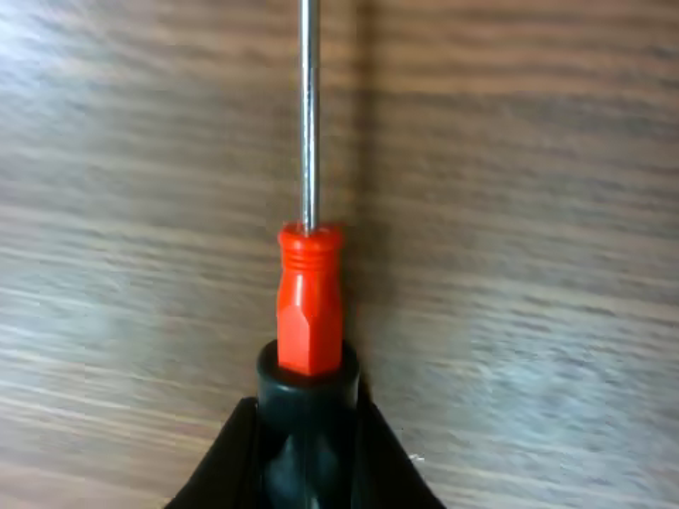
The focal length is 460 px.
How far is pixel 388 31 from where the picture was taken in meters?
0.07

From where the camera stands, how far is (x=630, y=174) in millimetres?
78

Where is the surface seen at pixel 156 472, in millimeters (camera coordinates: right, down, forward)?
(-44, 52, 106)

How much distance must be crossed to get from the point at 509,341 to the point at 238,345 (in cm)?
5.3

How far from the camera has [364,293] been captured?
87 millimetres

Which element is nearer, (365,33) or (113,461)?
(365,33)

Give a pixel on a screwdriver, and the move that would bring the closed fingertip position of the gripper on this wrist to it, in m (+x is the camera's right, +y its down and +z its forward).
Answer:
(309, 304), offset (0.002, -0.026, -0.021)

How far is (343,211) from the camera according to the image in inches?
3.21

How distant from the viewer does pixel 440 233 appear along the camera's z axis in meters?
0.08

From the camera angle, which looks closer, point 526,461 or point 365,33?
point 365,33

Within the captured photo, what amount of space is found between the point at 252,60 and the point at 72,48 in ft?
0.10

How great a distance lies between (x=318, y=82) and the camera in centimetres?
7.2

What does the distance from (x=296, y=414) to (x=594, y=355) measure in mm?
58

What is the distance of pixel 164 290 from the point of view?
8.8 centimetres

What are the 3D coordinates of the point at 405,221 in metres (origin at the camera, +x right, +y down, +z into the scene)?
(0.011, -0.006, 0.082)

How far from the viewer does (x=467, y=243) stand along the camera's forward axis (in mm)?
83
